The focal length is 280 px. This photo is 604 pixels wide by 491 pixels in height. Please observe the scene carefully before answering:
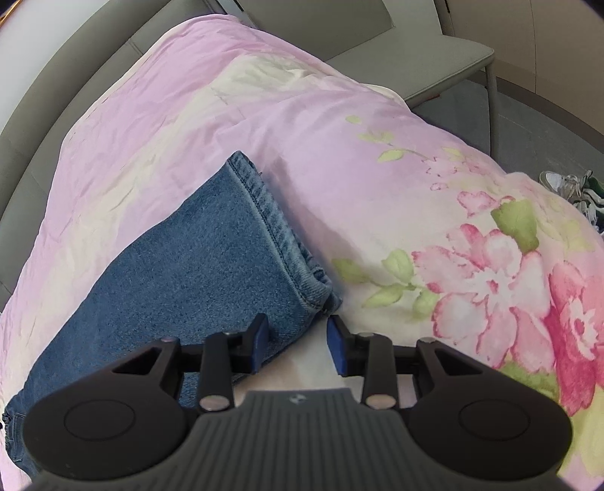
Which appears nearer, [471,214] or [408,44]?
[471,214]

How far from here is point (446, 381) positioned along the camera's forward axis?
63 millimetres

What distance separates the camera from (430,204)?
15.5 centimetres

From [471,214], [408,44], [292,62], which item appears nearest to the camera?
[471,214]

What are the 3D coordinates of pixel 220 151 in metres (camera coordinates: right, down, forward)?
(-0.086, -0.110, 0.273)

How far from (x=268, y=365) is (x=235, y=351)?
0.080 m

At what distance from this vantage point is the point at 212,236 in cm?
20.9

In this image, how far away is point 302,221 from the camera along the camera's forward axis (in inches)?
7.49

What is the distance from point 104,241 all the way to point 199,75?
36.6 cm

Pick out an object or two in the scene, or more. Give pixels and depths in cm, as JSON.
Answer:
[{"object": "leg hems", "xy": [279, 234], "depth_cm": 17.7}]

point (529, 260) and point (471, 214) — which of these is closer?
point (529, 260)

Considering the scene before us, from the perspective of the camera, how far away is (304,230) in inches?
7.36

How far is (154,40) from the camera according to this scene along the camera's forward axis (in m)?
0.676

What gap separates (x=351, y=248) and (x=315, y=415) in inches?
4.62

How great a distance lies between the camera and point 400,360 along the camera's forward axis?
8.7cm

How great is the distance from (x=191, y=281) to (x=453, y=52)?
75.5cm

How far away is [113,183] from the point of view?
452mm

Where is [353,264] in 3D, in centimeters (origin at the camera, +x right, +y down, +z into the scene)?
(2.8, 0.4, 15.8)
